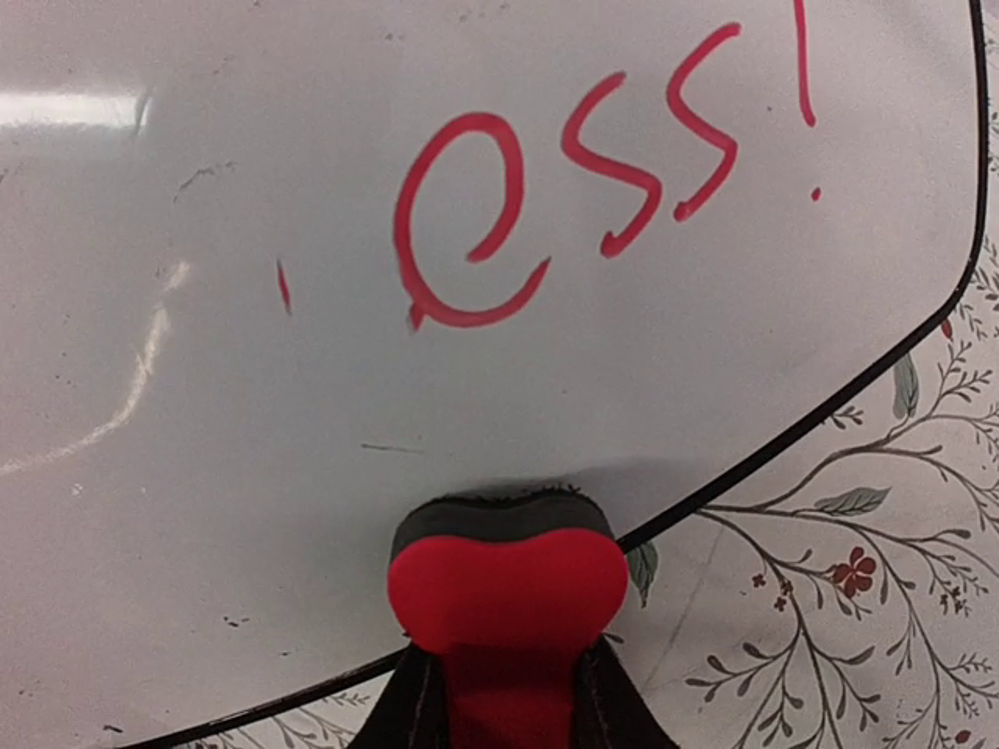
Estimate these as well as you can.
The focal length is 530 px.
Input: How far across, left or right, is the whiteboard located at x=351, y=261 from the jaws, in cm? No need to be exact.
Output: 2 to the left
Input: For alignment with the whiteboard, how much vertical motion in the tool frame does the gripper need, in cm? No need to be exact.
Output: 7 up
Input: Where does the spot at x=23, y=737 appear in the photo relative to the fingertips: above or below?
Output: below
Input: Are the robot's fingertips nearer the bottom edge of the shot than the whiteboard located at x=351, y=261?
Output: yes
